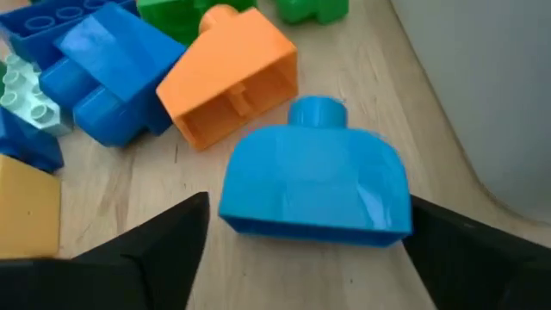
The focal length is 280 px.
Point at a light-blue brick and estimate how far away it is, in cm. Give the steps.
Location: (314, 180)
Opposite edges: (229, 159), (406, 177)
Apparent size = √((406 − 229)² + (177 − 159)²) = 178 px
True size ≈ 5.7 cm
Depth = focal length × true size / apparent size = 280 × 5.7 / 178 = 9.0 cm
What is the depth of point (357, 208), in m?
0.082
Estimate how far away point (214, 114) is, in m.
0.133
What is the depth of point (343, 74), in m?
0.154
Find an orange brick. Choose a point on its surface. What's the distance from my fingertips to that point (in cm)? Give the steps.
Where the fingertips would meet: at (304, 203), depth ≈ 10.9 cm
Orange brick: at (229, 77), depth ≈ 11.9 cm
Ahead = object depth − fingertip depth = 11.9 − 10.9 = 1.0 cm
Right of the fingertips ≈ -3.1 cm
Down from the fingertips ≈ -5.2 cm
Distance = √(ahead² + right² + down²) = √(1.0² + (-3.1)² + (-5.2)²) = 6.1 cm
